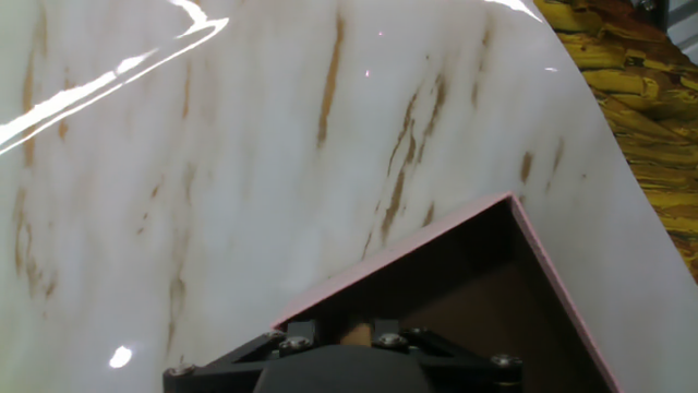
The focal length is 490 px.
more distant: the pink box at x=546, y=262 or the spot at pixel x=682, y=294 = spot at pixel x=682, y=294
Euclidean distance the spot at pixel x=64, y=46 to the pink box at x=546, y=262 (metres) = 0.332
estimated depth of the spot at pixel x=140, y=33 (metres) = 0.333
